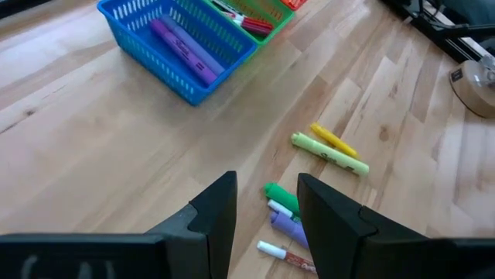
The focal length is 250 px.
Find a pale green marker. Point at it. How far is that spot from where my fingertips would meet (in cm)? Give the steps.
Where the fingertips would meet: pixel (272, 185), depth ≈ 11.0 cm
Pale green marker: pixel (336, 157), depth ≈ 34.9 cm
Ahead = object depth − fingertip depth = 34.9 − 11.0 = 23.9 cm
Right of the fingertips ≈ 11.1 cm
Down from the fingertips ≈ 0.3 cm
Distance = √(ahead² + right² + down²) = √(23.9² + 11.1² + 0.3²) = 26.4 cm
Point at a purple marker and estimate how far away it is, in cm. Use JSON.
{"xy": [291, 228], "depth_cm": 28.5}
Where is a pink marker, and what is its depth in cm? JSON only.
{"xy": [195, 63], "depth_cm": 32.5}
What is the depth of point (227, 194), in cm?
8.1
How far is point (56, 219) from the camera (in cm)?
22.4
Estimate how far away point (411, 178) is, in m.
0.406
